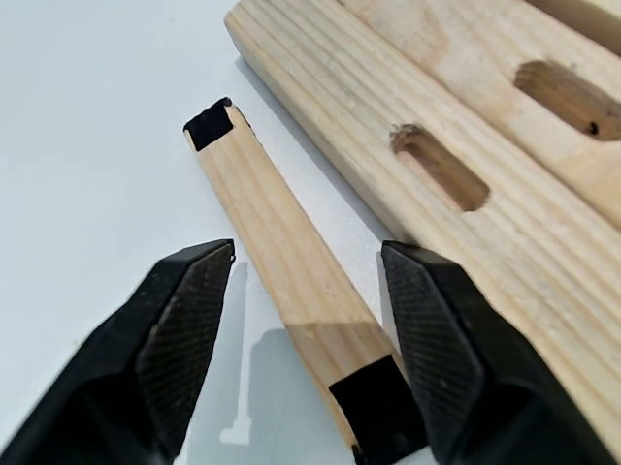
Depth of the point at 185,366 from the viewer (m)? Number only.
0.068
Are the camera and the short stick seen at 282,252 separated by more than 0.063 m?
yep
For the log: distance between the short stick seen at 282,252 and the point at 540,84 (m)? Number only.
0.101
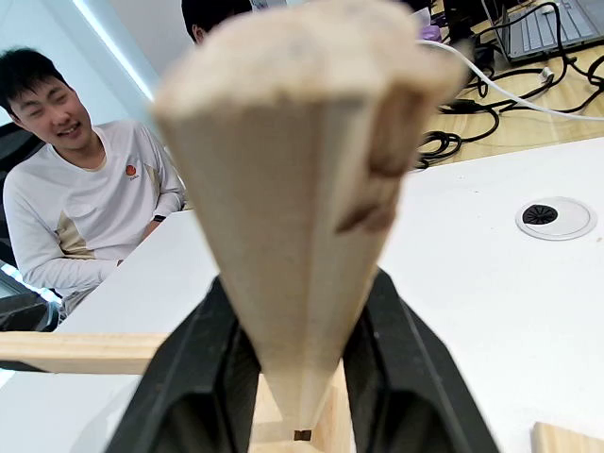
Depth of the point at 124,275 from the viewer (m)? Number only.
0.599
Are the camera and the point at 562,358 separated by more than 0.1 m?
yep
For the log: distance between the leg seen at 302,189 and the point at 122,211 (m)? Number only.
1.070
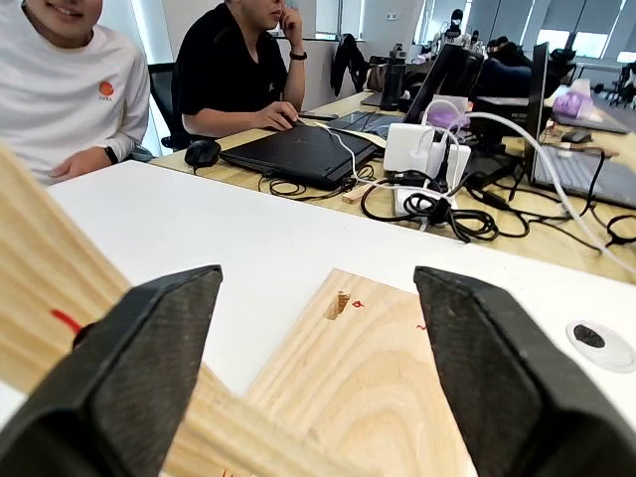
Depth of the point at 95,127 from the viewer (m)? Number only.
0.826
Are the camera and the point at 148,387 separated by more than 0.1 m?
nope
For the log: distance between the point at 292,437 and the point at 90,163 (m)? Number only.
0.910
